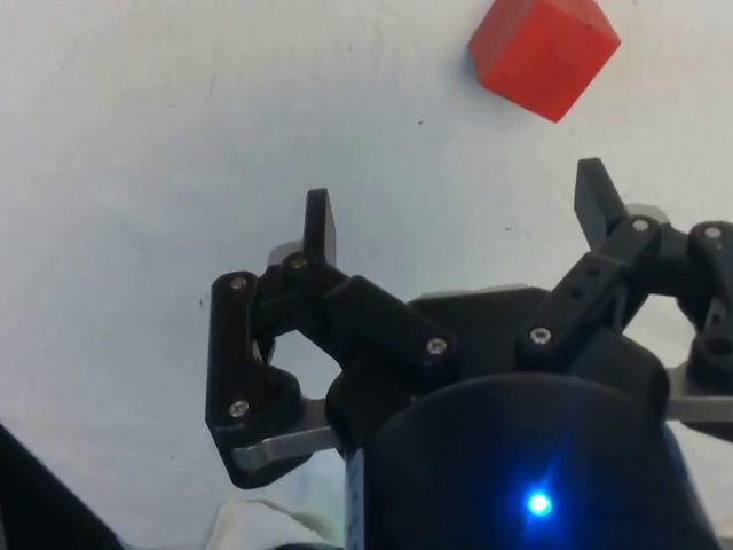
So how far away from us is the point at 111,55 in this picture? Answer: About 38.5 cm
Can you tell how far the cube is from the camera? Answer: About 33.2 cm
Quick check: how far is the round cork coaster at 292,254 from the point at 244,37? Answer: Not visible
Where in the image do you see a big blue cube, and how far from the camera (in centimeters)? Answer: Not found
